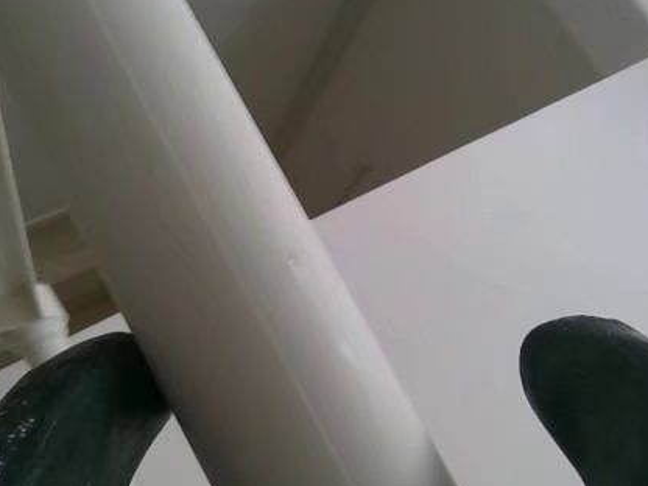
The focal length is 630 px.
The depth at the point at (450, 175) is 825 mm.
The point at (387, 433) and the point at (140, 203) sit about 43 mm from each other.
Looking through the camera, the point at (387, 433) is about 78 mm away.
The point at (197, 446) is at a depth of 84 mm.
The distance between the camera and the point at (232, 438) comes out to 78 mm.
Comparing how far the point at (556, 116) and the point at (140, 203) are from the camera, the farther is the point at (556, 116).
